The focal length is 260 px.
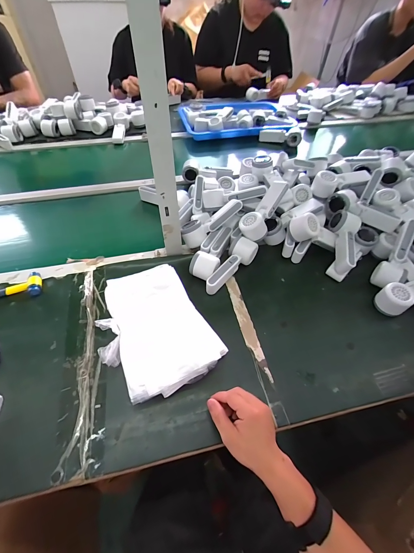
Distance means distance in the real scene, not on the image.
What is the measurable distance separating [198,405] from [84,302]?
1.063 feet

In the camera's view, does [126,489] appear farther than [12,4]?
No

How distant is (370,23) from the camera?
133.8cm

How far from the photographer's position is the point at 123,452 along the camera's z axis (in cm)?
40.3

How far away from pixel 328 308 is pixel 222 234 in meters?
0.305

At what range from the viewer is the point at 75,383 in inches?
18.18

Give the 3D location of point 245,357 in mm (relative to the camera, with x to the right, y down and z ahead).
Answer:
(73, 157, 503)

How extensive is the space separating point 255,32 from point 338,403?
182.6cm

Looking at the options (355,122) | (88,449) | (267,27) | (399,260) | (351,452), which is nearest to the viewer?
(88,449)

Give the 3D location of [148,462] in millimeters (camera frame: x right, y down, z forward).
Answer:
(-90, 286, 401)

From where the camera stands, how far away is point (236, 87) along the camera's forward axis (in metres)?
1.462

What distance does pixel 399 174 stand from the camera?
27.23 inches

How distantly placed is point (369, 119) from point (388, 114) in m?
0.139

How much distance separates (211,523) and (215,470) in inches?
5.86

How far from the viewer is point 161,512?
475 mm

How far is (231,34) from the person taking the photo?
1.308 metres

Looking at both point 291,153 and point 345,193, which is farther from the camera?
point 291,153

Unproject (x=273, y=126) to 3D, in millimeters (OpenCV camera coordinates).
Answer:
(283, -642, 1113)

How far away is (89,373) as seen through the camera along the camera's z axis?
0.471 meters

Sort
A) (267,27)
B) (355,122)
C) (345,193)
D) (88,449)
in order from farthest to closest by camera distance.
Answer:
(267,27) > (355,122) > (345,193) > (88,449)

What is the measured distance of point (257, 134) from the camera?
1.074 meters

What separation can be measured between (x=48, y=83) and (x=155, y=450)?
2.792 metres

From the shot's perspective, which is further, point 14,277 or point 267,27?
point 267,27
